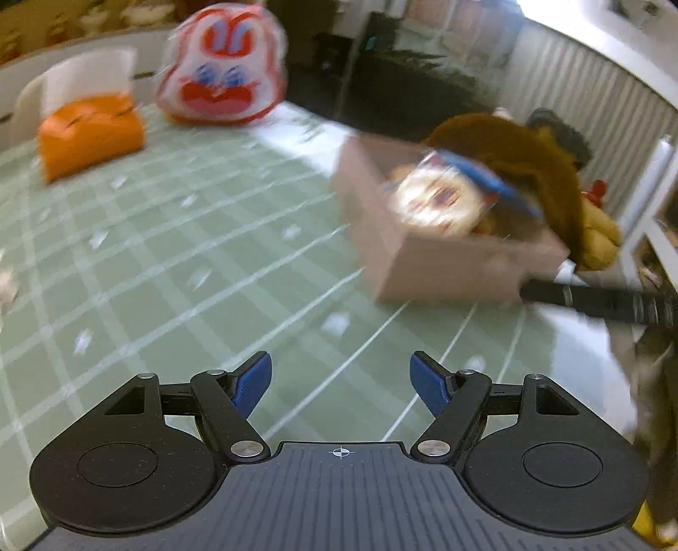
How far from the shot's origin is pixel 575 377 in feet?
0.734

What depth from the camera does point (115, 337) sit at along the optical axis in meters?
0.160

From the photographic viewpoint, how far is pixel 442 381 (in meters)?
0.105

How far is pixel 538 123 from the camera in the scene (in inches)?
61.06

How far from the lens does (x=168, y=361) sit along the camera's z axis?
16.2cm

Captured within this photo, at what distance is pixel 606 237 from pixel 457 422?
2271 mm

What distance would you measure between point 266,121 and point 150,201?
11.90 inches

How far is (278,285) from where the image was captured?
0.228 metres

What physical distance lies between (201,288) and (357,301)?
11.3 cm

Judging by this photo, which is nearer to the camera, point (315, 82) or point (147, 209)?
point (147, 209)

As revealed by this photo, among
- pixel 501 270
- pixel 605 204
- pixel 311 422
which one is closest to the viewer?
pixel 311 422

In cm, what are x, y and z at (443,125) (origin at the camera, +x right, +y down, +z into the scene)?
(27.0, -40.3, 73.1)

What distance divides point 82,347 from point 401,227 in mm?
222

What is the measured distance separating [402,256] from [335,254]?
3.02 inches

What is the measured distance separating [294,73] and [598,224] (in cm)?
245.9

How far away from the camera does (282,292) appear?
0.224m

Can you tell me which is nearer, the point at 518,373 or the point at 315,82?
the point at 518,373

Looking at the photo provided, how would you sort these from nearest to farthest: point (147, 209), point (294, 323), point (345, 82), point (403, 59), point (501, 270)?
point (294, 323) → point (501, 270) → point (147, 209) → point (403, 59) → point (345, 82)

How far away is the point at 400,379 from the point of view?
0.191 metres

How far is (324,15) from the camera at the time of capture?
1837 millimetres

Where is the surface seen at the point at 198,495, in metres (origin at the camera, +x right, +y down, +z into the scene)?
(-0.025, 0.039, 0.043)

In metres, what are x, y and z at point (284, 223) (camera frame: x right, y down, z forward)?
(-0.051, -0.052, 0.285)

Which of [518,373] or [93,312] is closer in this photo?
[93,312]
